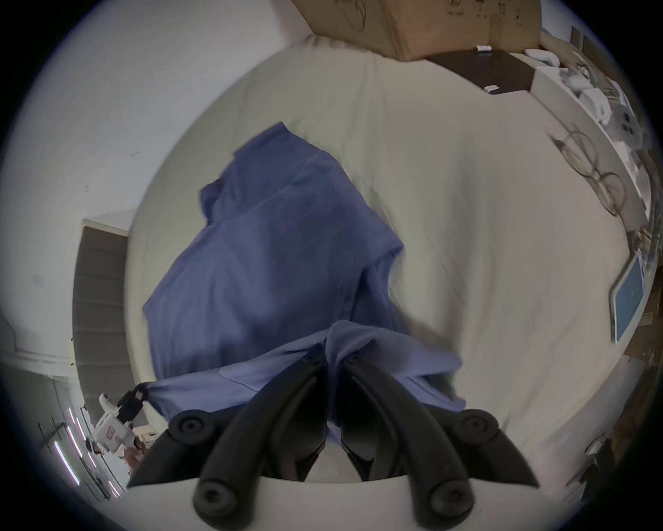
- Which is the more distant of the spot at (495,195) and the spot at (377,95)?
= spot at (377,95)
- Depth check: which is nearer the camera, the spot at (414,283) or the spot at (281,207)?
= spot at (414,283)
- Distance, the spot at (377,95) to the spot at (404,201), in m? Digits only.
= 0.19
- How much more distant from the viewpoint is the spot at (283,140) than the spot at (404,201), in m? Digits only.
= 0.06
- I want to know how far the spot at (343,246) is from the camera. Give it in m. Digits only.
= 0.19
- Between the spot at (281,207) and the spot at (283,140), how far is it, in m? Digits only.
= 0.11
